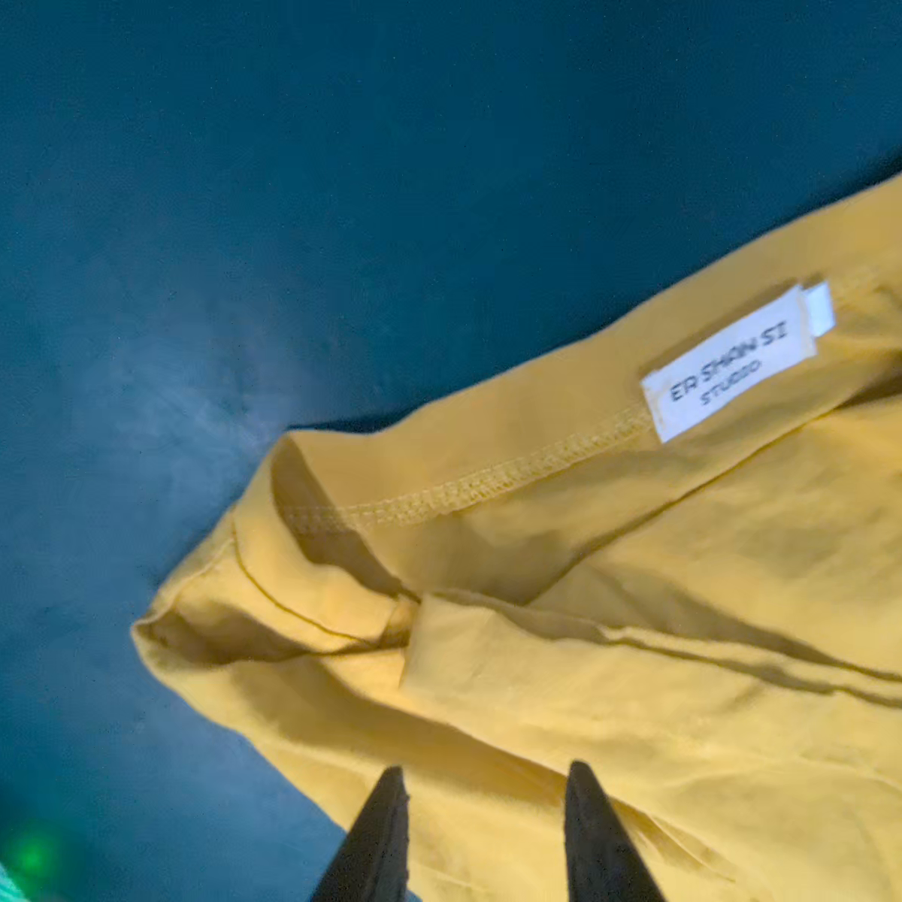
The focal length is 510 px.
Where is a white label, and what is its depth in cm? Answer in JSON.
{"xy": [762, 343], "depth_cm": 11.7}
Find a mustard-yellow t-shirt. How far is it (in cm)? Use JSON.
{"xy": [848, 615], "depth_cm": 13.5}
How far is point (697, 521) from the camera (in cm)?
12.8
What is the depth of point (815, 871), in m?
0.156
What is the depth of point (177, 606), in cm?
11.9
